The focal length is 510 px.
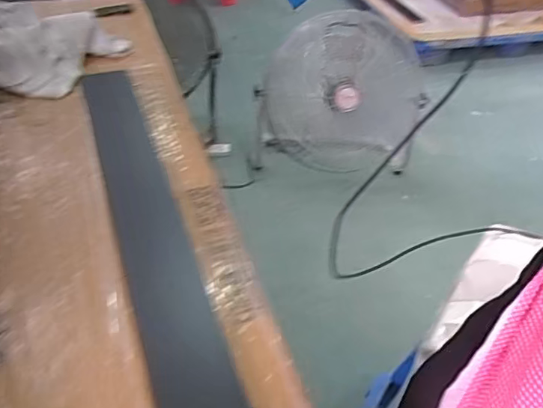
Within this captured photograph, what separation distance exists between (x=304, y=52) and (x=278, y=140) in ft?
1.129

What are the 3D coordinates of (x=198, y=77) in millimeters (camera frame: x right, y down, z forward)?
(-251, -436, 1727)

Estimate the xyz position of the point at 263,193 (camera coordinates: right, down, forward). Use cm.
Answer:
(-2.6, -3.3, 155.3)

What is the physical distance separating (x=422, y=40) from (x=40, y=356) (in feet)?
6.993

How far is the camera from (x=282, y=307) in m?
1.300

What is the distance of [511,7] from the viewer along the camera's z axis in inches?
90.88

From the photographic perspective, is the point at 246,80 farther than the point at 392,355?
Yes

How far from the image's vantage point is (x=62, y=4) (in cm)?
74.1

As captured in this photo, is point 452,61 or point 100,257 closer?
point 100,257

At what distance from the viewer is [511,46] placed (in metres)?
2.325

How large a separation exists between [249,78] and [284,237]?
2.919 ft

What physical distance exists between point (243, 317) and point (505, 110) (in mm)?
1962

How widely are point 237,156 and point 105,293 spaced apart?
1.272m

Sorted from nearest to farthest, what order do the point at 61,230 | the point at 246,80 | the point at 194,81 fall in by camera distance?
1. the point at 61,230
2. the point at 194,81
3. the point at 246,80

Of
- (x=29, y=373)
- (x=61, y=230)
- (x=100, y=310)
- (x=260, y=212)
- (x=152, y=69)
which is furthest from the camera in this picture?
(x=260, y=212)

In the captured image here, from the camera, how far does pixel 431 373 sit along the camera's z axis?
488mm

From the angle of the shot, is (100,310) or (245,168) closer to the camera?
(100,310)

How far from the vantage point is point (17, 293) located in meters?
0.398

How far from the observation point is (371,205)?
1.664 m

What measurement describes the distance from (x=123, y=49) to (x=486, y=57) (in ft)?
6.633

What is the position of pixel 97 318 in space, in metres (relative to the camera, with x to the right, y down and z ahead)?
(-0.135, 0.089, 0.390)

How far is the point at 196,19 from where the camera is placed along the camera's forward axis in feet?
5.136

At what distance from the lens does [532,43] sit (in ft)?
7.711
